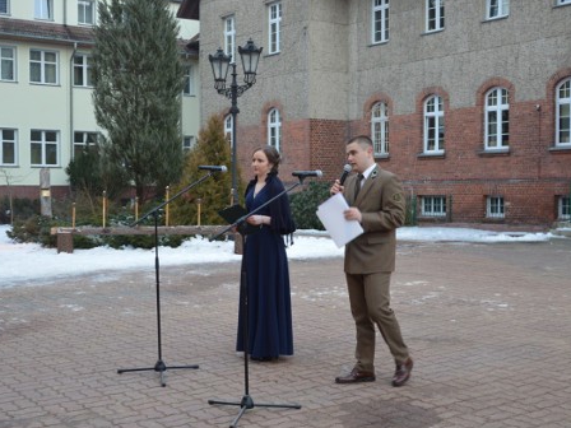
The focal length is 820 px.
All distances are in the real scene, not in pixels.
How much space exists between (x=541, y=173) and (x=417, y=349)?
17501 mm

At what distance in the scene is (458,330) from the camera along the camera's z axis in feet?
28.1

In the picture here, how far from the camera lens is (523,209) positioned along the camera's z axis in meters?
24.3

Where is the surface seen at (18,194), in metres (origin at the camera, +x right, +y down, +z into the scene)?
(-11.67, -0.86, 36.47)

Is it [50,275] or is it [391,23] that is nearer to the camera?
[50,275]

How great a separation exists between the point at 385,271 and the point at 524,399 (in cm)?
137

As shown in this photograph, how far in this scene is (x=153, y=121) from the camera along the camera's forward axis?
2187cm

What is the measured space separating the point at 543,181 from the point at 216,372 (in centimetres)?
1884

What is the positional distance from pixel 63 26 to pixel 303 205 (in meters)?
18.8

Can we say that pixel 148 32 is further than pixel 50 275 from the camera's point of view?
Yes

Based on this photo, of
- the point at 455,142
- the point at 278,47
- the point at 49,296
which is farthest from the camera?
the point at 278,47

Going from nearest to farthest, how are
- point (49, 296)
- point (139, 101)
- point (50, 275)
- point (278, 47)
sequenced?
point (49, 296)
point (50, 275)
point (139, 101)
point (278, 47)

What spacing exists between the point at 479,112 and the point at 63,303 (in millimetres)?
17986

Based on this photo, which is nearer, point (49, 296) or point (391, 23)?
point (49, 296)

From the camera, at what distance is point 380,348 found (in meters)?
7.81

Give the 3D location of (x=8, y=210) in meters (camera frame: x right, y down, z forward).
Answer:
(-10.20, -0.12, 30.72)

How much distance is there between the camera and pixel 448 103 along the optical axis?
2669 cm

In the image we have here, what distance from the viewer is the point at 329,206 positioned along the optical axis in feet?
19.8

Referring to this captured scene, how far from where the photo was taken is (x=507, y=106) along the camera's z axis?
81.8ft

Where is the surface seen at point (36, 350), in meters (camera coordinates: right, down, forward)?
(-2.31, 1.27, 7.72)

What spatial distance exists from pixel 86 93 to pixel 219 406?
35.0 m

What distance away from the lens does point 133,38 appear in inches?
867

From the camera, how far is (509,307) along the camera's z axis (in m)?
10.1
